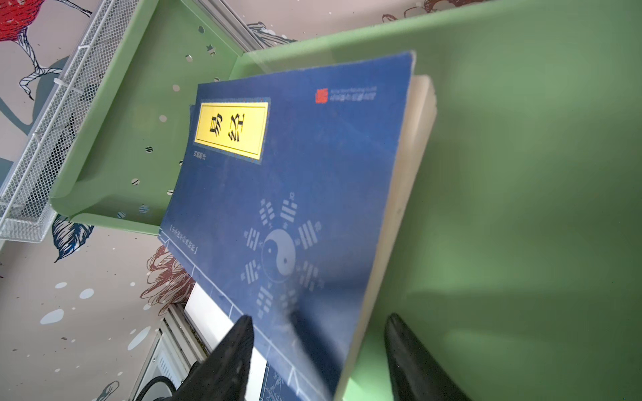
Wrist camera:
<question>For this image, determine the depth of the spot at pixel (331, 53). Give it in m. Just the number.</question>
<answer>0.169</answer>
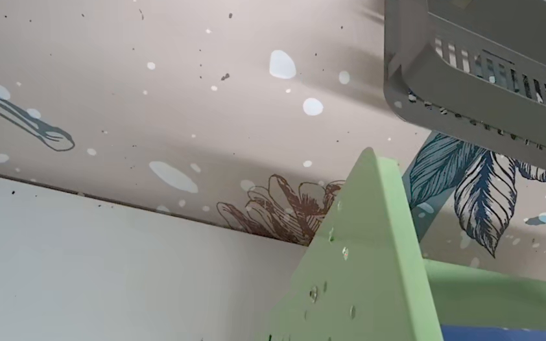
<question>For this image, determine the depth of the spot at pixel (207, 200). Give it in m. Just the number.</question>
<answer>0.608</answer>
